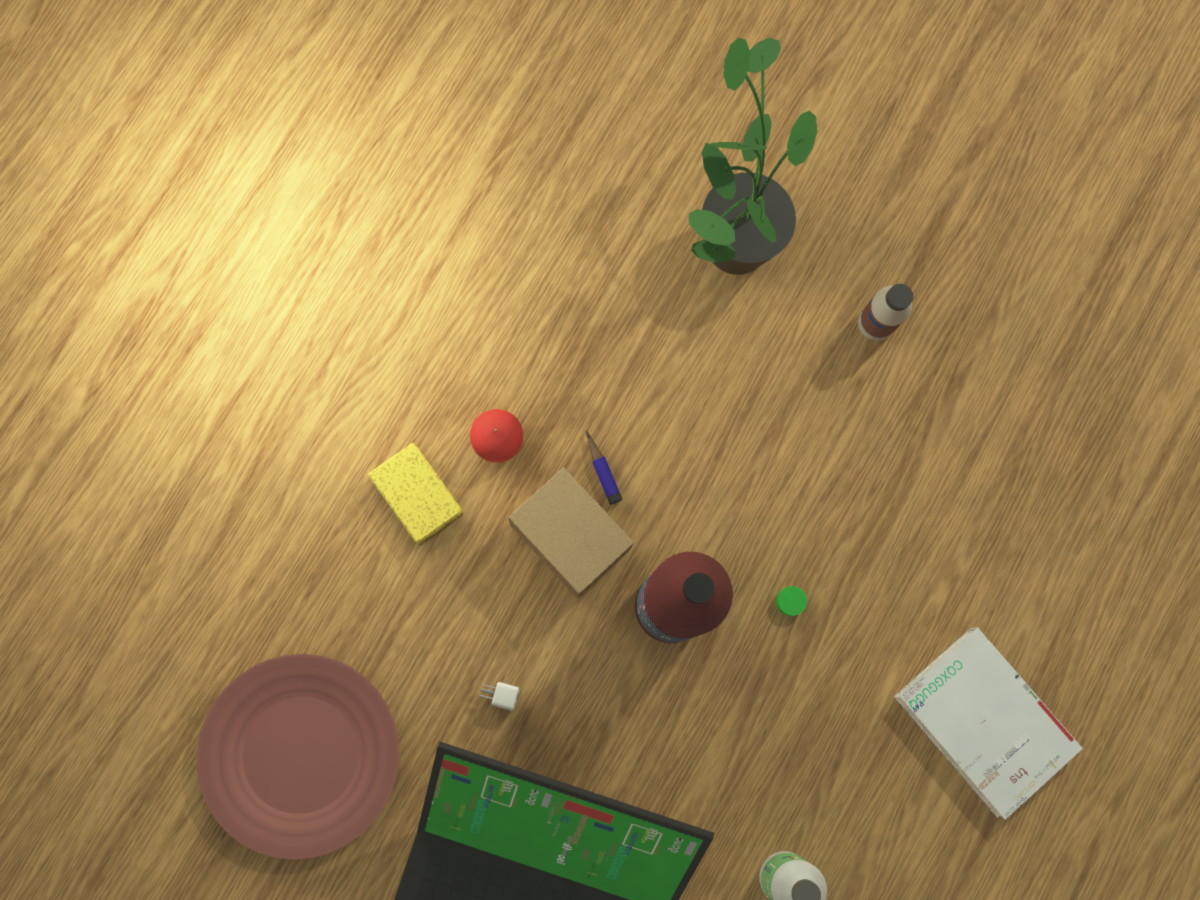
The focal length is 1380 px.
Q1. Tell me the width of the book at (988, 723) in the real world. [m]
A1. 0.13

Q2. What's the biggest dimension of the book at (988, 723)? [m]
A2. 0.19

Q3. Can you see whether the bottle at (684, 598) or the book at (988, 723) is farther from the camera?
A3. book

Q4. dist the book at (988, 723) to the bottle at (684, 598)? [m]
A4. 0.48

